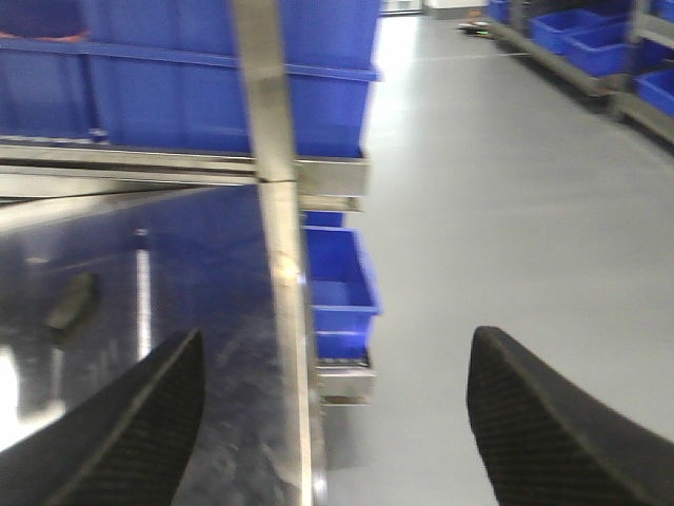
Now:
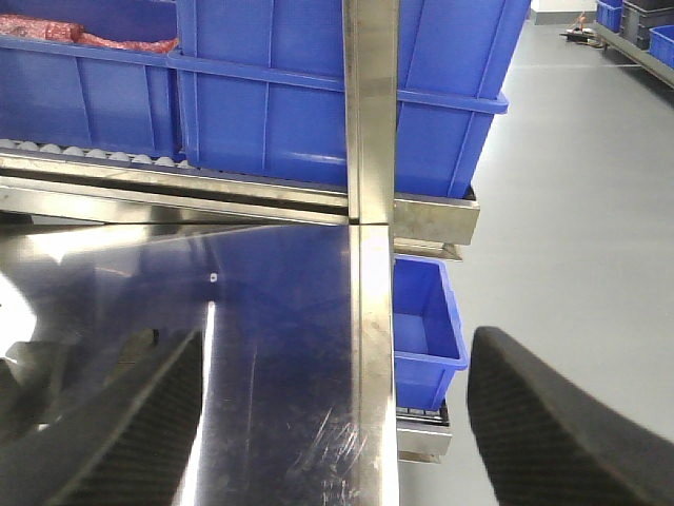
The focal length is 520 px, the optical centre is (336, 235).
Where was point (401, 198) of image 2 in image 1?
[301, 159]
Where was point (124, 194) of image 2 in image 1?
[50, 171]
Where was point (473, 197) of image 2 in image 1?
[362, 155]
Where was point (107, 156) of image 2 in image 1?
[31, 139]
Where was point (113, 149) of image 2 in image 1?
[35, 133]
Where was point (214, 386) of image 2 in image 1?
[151, 308]
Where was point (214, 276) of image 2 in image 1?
[142, 231]
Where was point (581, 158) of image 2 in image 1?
[480, 138]
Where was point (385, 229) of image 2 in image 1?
[289, 184]
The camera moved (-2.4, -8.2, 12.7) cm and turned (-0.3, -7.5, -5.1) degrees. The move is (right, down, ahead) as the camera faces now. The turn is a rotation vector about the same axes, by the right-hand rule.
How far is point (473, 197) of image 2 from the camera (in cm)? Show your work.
Match in image 1: (362, 155)
Lens distortion: small
Without the rotation = (362, 155) rotated by (0.3, 7.5, 5.1) degrees = (438, 157)
Shift in y = 157 - 197 = -40 px
Pixels from centre = 157 - 235 = -78 px
Depth = (focal length × move down - pixels from centre × move ahead) / shift = (520 × (-8.2) - (-78) × 12.7) / (-40) = (-4264 - (-990.6)) / (-40) = -3273.4 / (-40) = 81.8 cm
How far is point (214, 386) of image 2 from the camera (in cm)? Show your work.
Match in image 1: (151, 308)
Lens distortion: small
Without the rotation = (151, 308) rotated by (0.3, 7.5, 5.1) degrees = (219, 289)
Shift in y = 289 - 386 = -97 px
Pixels from centre = 289 - 235 = 54 px
Depth = (focal length × move down - pixels from centre × move ahead) / shift = (520 × (-8.2) - 54 × 12.7) / (-97) = (-4264 - 685.8) / (-97) = -4949.8 / (-97) = 51.0 cm
